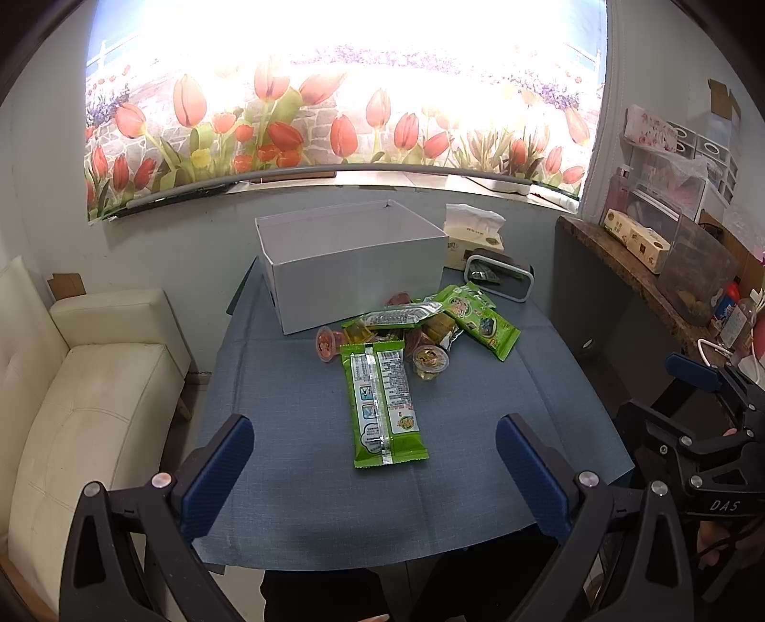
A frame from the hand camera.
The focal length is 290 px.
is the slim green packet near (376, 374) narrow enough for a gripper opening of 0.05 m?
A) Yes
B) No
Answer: B) No
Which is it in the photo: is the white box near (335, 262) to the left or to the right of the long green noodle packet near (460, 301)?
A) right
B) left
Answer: B) left
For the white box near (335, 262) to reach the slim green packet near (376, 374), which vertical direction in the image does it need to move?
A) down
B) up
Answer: A) down
